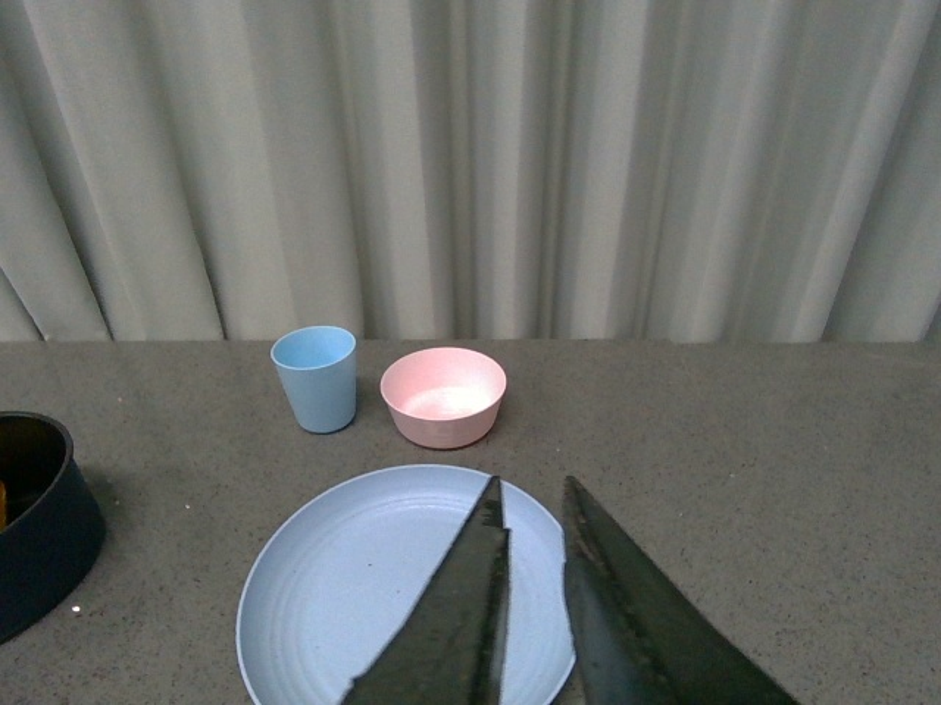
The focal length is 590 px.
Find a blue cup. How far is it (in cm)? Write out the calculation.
Location: (321, 395)
Opposite edges: (313, 326), (313, 431)
Span in the image = 431 - 326 = 105 px
True span ≈ 10.3 cm
Depth = focal length × true span / span in the image = 590 × 10.3 / 105 = 57.9 cm
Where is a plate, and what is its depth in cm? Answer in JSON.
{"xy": [338, 579], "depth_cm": 41.0}
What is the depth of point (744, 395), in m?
0.61
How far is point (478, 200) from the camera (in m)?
0.66
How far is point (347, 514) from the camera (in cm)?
45.1
